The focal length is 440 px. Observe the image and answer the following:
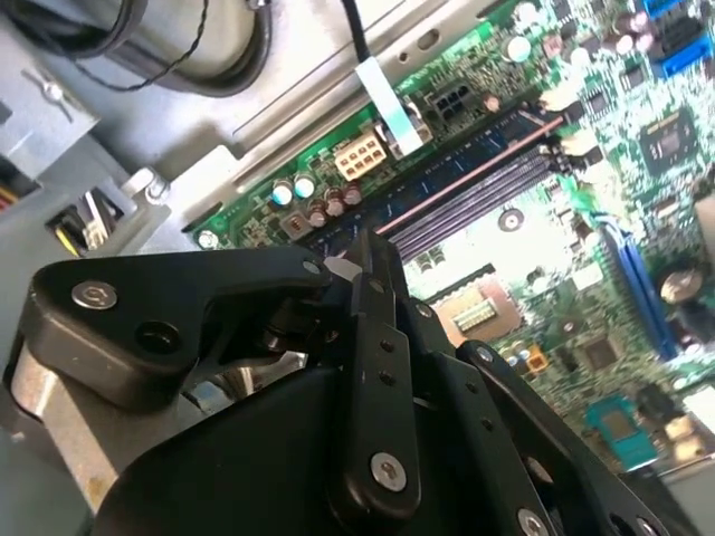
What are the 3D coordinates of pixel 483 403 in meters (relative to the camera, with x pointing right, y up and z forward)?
(0.025, -0.027, 0.087)

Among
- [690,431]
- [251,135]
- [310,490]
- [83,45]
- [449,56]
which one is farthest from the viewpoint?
[690,431]

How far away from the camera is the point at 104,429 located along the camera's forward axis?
62mm

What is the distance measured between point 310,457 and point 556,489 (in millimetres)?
54

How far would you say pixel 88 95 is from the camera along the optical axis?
17.9 centimetres

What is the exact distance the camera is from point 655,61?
169 mm

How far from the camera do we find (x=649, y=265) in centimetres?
21.9

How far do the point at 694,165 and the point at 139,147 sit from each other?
0.25 meters

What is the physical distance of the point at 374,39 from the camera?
0.18 metres

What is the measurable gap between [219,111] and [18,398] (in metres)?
0.15

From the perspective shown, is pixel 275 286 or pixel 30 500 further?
pixel 30 500

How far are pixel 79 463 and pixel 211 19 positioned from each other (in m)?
0.17

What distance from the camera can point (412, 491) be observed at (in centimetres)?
6.2

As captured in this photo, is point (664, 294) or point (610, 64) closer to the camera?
point (610, 64)

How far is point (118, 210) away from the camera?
0.20m

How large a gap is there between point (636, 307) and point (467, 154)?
0.13 m

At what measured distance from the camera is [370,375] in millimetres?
80

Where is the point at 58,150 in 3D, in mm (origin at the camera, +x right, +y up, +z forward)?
(-93, 37, 137)

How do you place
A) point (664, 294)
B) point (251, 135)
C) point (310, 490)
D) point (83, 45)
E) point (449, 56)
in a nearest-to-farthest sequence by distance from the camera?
point (310, 490) → point (83, 45) → point (449, 56) → point (251, 135) → point (664, 294)

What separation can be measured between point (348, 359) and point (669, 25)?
0.18 m

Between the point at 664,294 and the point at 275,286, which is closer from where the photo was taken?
the point at 275,286

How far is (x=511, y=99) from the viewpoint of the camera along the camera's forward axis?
0.577 feet

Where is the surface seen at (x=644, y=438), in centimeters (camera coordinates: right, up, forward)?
(16.2, -9.6, 24.6)
